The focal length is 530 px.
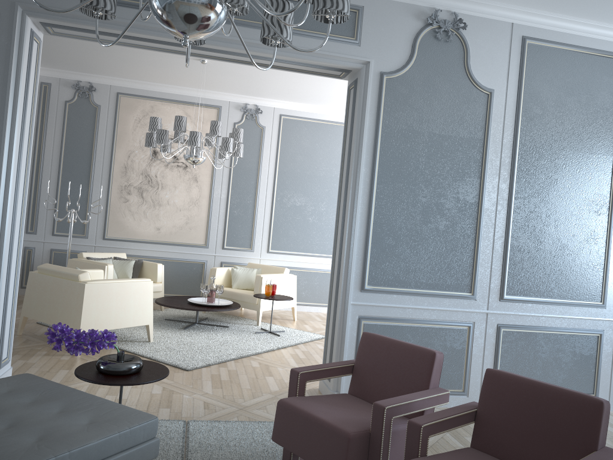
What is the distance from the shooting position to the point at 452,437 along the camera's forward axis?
10.00 feet

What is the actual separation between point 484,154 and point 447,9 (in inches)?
39.5

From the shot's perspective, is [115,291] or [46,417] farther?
[115,291]

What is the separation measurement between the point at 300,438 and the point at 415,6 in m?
2.77

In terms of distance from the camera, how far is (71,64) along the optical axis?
6.10m

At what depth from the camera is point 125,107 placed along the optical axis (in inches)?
261

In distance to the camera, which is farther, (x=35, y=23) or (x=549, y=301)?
(x=549, y=301)

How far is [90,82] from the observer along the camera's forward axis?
6.53 meters

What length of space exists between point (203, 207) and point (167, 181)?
56cm

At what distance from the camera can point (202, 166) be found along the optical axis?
6.82 metres

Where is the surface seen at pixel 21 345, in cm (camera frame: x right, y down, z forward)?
(-224, 98, 416)

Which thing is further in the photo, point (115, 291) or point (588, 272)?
point (115, 291)

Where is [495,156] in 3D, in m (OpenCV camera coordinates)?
(1.30, -0.44, 3.65)

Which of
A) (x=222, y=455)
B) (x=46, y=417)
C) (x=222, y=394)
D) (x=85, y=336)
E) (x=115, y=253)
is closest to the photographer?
(x=46, y=417)

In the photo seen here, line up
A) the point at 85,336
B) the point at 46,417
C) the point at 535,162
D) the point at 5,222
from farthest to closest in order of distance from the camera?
the point at 535,162
the point at 5,222
the point at 85,336
the point at 46,417

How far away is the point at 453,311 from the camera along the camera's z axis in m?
3.59

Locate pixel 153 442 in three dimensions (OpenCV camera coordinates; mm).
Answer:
(-565, 820, 1961)

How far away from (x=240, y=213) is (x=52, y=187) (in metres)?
2.30

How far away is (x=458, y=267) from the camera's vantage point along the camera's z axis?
3.60 metres

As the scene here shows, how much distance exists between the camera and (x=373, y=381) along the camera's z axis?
2.54 metres

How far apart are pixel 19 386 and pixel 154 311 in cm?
390

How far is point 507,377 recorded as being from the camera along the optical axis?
207cm

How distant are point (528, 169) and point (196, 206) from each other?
4.30 meters
